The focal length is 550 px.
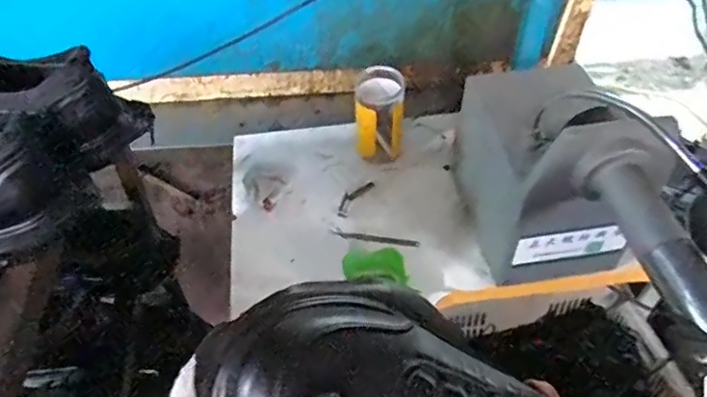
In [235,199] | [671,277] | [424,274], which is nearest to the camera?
[671,277]

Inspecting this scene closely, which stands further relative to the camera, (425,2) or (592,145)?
(425,2)

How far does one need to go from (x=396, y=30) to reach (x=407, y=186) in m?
0.39

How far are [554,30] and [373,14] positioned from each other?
391mm

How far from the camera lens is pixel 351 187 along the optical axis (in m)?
0.99

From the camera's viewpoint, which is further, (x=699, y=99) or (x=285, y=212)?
(x=699, y=99)

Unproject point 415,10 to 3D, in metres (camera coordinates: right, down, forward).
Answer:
(0.131, -0.398, 1.158)

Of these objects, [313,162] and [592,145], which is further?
[313,162]

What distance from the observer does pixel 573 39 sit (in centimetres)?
121.4

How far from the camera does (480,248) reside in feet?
2.95

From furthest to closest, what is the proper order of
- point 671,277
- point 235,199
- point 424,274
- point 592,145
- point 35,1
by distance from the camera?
1. point 35,1
2. point 235,199
3. point 424,274
4. point 592,145
5. point 671,277

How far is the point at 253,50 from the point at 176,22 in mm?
169

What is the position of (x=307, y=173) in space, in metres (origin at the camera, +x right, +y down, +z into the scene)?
(-0.084, -0.045, 1.009)

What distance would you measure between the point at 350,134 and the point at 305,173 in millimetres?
121

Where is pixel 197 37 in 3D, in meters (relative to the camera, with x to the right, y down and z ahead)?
(-0.334, -0.346, 1.175)

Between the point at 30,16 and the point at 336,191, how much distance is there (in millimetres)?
734

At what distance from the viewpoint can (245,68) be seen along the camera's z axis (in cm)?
121.3

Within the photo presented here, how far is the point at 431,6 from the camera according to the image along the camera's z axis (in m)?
1.15

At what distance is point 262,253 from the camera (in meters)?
0.90

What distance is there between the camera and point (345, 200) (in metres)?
0.98

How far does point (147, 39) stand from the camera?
117.3 cm

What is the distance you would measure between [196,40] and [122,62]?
164 mm

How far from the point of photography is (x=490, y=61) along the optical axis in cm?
119.9
